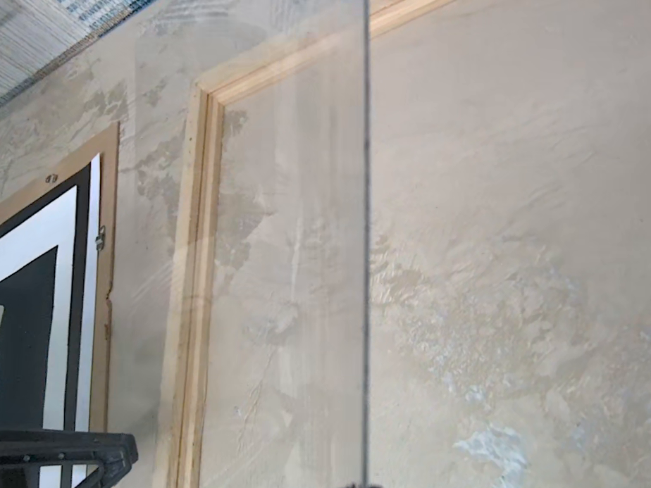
Could you estimate how far the surface at (238, 110) is from the camera?
(a) 77.4 centimetres
(b) 38.2 centimetres
(c) 54.4 centimetres
(d) 110.1 centimetres
(b)
Straight-line distance, the surface at (361, 293) to the surface at (253, 357)?
(a) 8.5 centimetres
(b) 4.5 centimetres
(c) 2.4 centimetres
(d) 16.1 centimetres
(a)
which one closer to camera, the surface at (452, 284) or the surface at (560, 439)?
(a) the surface at (560, 439)
(b) the surface at (452, 284)
(a)
Distance of the surface at (238, 110) relative to the surface at (452, 284)?
(a) 22.4 centimetres
(b) 45.4 centimetres
(a)
What's the camera's distance to the surface at (199, 453)?
(a) 17.2 centimetres
(b) 30.8 centimetres
(b)
Is the surface at (361, 293) less than 10 centimetres from the camera?
(a) No
(b) Yes
(a)
